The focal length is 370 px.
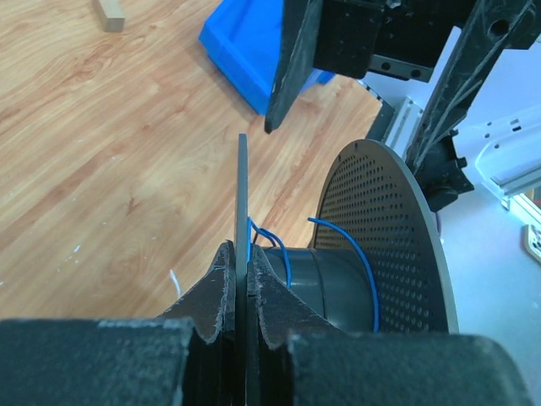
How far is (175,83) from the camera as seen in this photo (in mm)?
504

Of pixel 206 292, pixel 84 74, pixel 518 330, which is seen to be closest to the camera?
pixel 206 292

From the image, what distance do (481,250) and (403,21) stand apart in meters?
0.579

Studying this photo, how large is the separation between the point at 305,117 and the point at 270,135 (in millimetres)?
92

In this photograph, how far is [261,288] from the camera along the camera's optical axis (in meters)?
0.096

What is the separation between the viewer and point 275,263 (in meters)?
0.172

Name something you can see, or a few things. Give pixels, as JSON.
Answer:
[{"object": "small wooden block", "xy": [110, 13]}]

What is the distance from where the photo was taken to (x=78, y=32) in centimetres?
45.9

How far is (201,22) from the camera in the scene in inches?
22.97

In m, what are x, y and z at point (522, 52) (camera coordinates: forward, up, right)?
(0.657, 0.258, 0.433)

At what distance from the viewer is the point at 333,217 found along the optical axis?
21.6 cm

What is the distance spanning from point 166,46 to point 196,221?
276 millimetres

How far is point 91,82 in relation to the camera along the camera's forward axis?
437 millimetres

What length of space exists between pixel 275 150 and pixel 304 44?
327mm

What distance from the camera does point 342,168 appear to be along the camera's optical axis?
0.688 feet

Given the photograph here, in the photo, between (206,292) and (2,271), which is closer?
(206,292)

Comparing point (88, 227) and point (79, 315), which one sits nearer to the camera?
point (79, 315)

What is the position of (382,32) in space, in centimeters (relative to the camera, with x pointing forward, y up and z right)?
(23.8, 10.8, 7.1)
